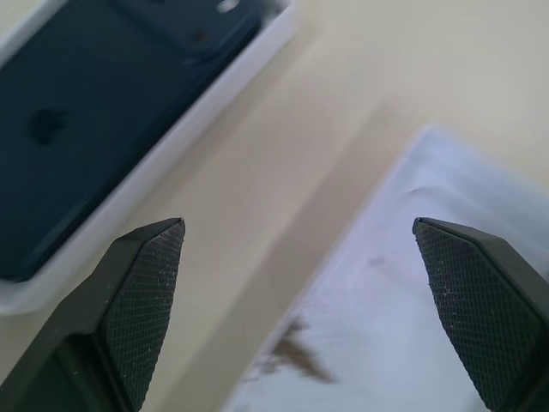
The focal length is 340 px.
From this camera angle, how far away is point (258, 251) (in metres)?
0.158

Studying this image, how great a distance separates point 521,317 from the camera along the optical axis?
6.1cm

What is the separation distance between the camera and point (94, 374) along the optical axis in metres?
0.061

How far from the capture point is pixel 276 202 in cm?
16.4

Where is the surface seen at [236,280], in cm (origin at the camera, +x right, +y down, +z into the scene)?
(-1.5, 3.4, 15.5)

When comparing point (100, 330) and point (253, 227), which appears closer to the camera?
point (100, 330)

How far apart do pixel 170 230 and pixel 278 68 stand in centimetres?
12.3

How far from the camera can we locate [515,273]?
66 millimetres

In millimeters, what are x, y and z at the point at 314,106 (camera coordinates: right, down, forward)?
(23, -52, 177)

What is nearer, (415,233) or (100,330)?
(100,330)

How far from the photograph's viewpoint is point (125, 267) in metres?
0.067

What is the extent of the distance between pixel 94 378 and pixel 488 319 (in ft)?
0.257

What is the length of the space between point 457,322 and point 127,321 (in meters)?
0.075

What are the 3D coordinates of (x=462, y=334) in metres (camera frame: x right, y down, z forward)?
(0.045, 0.030, 0.079)

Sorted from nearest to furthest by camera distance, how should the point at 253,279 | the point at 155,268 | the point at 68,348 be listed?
the point at 68,348 < the point at 155,268 < the point at 253,279

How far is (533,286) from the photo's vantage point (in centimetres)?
6.3

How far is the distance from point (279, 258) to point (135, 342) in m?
0.095

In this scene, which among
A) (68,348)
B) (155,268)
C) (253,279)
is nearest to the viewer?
(68,348)

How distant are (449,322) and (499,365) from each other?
18 millimetres

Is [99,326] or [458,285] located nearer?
[99,326]

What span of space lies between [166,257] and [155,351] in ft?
0.075

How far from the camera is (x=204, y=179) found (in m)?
0.166

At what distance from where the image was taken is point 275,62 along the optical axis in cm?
18.1
